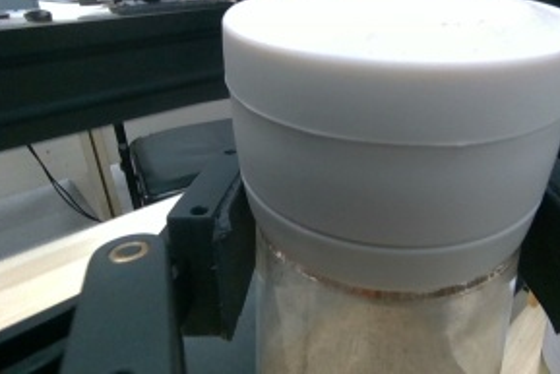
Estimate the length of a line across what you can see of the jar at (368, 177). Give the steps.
Real span ≈ 5.1 cm
Edges: (243, 177), (547, 177)
Span in pixels = 547 - 243 = 304 px
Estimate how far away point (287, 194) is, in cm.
6.6
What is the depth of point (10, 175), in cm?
128.2
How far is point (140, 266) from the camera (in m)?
0.065
